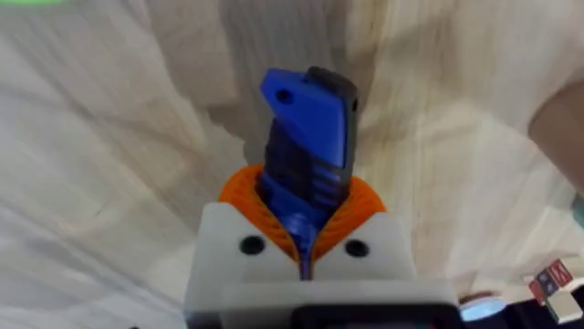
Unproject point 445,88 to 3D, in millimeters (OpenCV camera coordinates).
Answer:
(93, -44, 207)

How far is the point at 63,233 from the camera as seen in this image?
0.25 meters

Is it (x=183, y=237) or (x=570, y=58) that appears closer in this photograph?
(x=570, y=58)

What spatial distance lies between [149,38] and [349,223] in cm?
12.6

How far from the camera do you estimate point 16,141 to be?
7.24 inches

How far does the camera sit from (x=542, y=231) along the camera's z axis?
398 millimetres

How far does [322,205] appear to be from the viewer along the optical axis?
0.557ft

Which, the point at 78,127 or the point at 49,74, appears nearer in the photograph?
the point at 49,74

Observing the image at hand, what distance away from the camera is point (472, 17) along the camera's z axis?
0.17 metres

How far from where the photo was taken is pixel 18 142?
0.18 meters

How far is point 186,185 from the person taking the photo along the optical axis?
0.763 ft

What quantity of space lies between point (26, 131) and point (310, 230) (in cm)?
16.2

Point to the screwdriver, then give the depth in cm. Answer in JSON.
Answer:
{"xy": [307, 137], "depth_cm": 16.5}

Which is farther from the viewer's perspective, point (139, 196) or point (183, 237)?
point (183, 237)

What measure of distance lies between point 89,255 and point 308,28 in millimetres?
255

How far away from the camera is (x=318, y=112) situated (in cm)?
16.0

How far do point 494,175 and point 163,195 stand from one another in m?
0.27

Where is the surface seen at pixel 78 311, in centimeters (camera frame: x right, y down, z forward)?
(-23.0, 16.0, 35.2)
